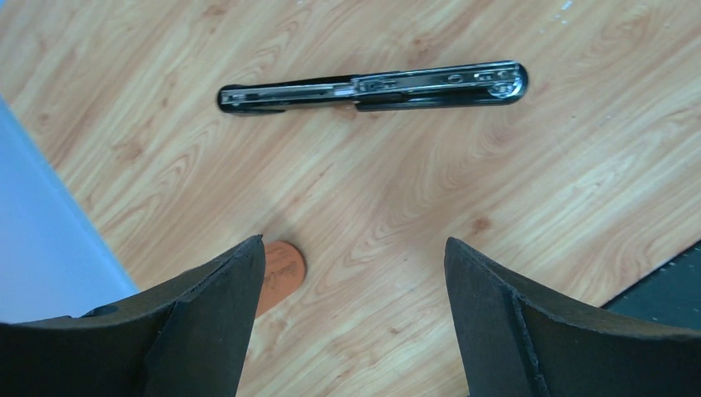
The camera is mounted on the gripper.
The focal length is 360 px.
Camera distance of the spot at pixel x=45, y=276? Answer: 15.6 inches.
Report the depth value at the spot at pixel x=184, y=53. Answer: 15.4 inches.
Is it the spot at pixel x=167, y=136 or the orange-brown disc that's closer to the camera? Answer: The orange-brown disc.
